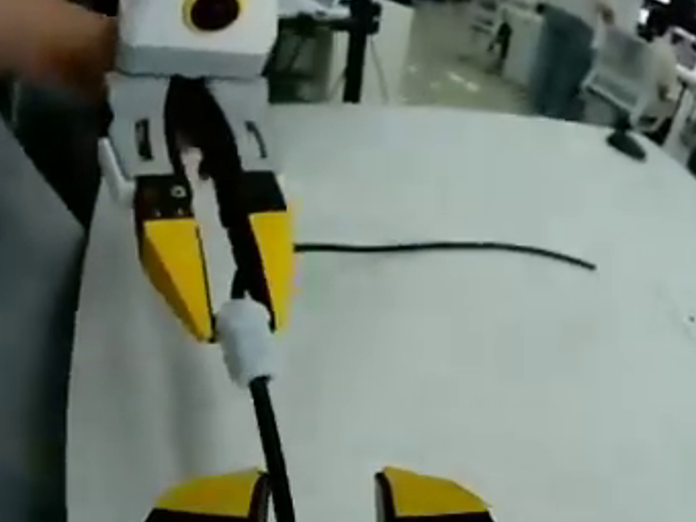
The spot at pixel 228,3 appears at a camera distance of 0.160 m.
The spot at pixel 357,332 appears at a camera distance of 0.318 m.
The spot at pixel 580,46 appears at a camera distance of 2.883 m.
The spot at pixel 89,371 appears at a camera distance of 0.248 m.
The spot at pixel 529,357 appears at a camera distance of 0.323 m.
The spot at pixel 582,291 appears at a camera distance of 0.400 m.
